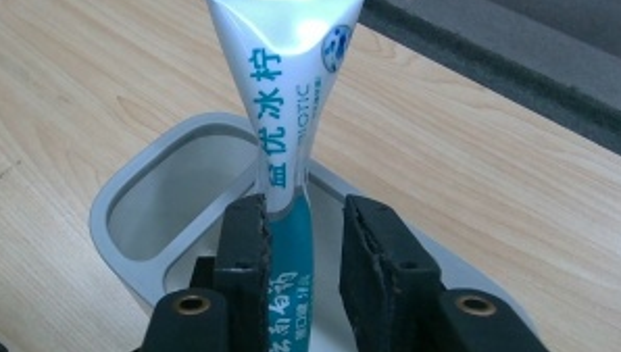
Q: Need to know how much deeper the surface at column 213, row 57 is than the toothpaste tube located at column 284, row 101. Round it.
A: 26 centimetres
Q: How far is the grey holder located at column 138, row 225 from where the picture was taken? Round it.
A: 17 centimetres
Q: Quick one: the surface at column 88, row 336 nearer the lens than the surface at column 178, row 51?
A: yep
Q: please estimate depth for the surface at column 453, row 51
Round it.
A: 130 centimetres
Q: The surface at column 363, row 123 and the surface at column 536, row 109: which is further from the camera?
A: the surface at column 536, row 109
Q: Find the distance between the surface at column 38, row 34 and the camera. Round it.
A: 34 centimetres
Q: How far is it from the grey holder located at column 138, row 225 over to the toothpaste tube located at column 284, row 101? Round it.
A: 11 centimetres
